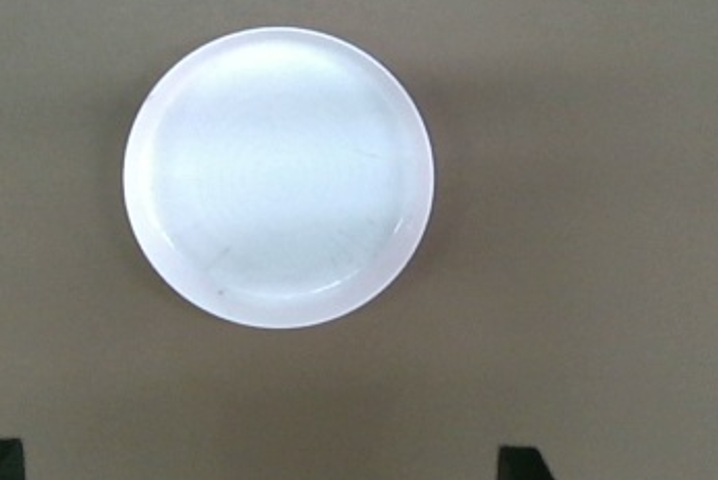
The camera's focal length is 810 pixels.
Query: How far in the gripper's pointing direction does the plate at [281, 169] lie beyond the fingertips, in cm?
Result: 33.6 cm forward.
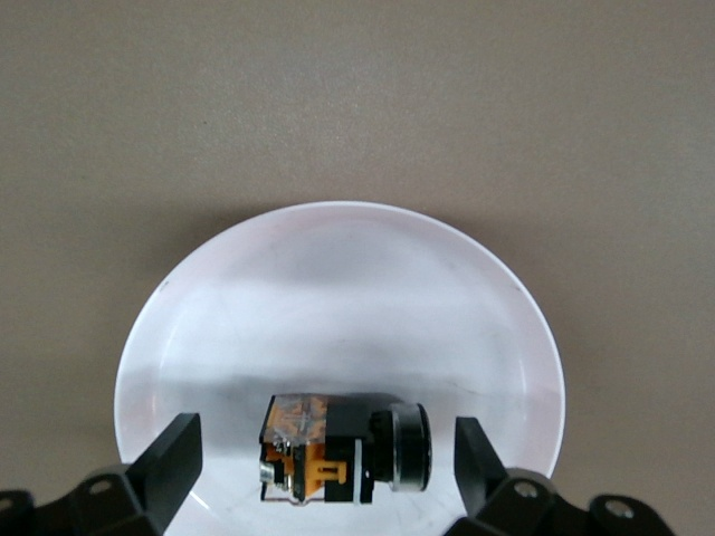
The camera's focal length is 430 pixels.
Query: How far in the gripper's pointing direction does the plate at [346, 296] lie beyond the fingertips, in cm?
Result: 2.6 cm forward.
